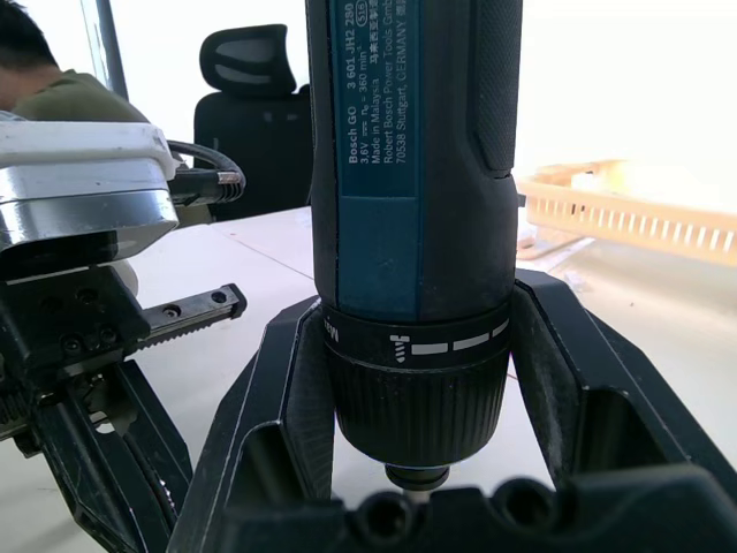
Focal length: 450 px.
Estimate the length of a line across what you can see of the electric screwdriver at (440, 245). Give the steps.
Real size ≈ 3.5 cm
Edges: (314, 245), (515, 245)
Size in the image = 515 - 314 = 201 px
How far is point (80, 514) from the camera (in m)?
0.117
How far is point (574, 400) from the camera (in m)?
0.061
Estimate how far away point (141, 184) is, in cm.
10.1
